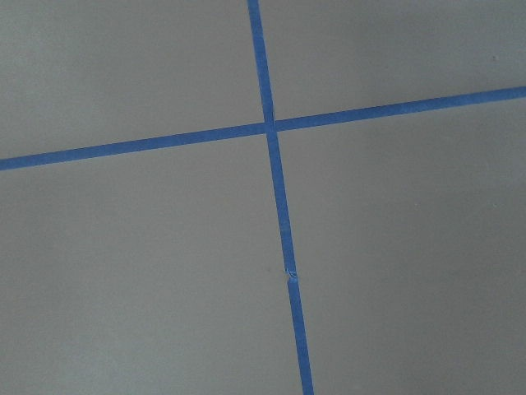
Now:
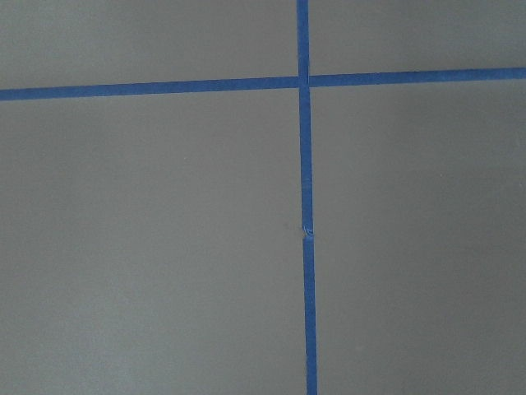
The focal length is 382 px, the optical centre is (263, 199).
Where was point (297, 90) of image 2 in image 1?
[264, 135]
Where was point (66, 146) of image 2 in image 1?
[39, 214]
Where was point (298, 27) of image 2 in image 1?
[259, 75]
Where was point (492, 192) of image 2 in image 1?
[468, 216]
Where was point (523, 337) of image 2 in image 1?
[518, 357]
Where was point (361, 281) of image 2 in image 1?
[350, 318]
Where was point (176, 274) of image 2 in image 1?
[162, 332]
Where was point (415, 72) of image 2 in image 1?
[378, 107]
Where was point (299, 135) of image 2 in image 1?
[272, 179]
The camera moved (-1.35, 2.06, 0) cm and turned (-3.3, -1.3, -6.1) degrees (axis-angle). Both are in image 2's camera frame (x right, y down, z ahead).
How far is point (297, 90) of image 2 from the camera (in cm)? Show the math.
In image 1: (264, 135)
Lens distortion: small
Without the rotation = (264, 135) rotated by (3.3, 1.3, 6.1) degrees = (281, 113)
Disparity in y = 113 - 90 = 23 px
Pixels from centre = 113 - 199 = -86 px
Depth = (focal length · move down - pixels from centre · move ahead) / disparity = (382 · 2.06 - (-86) · 0) / 23 = (786.92 - 0) / 23 = 786.92 / 23 = 34.2 cm
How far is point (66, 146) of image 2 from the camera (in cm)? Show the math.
In image 1: (39, 214)
Lens distortion: small
Without the rotation = (39, 214) rotated by (3.3, 1.3, 6.1) degrees = (51, 169)
Disparity in y = 169 - 146 = 23 px
Pixels from centre = 169 - 199 = -30 px
Depth = (focal length · move down - pixels from centre · move ahead) / disparity = (382 · 2.06 - (-30) · 0) / 23 = (786.92 - 0) / 23 = 786.92 / 23 = 34.2 cm
